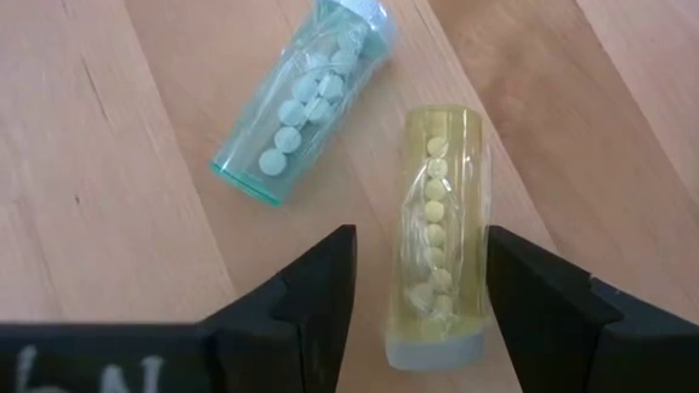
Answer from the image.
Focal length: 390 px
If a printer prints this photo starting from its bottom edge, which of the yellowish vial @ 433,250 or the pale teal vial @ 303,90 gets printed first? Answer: the yellowish vial
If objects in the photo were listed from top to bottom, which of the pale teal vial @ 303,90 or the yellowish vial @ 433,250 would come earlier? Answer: the pale teal vial
